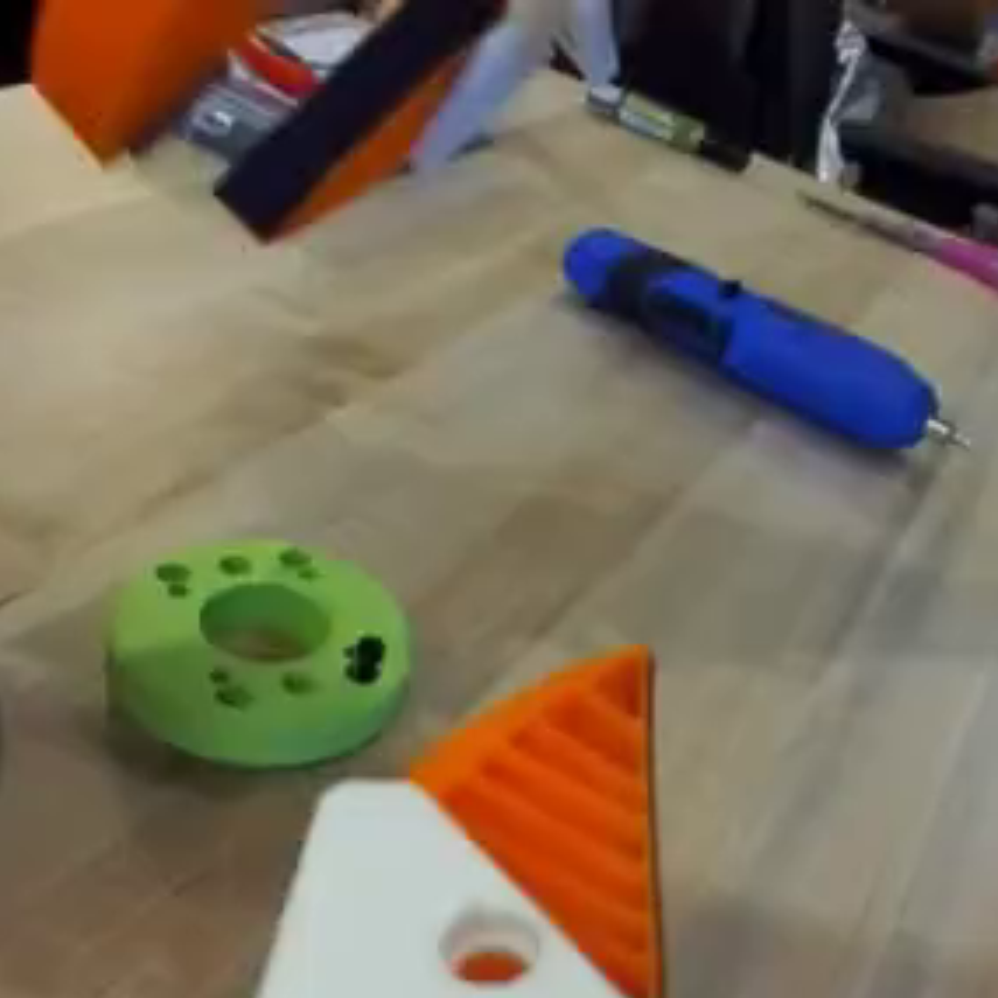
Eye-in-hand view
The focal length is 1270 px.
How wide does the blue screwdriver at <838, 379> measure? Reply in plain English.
The physical width of the blue screwdriver at <838, 379> comes out to 4.2 cm.
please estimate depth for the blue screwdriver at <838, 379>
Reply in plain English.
From the lens, the blue screwdriver at <838, 379> is about 60.3 cm away.
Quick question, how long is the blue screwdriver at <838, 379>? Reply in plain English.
The span of the blue screwdriver at <838, 379> along its longest direction is 22.2 cm.
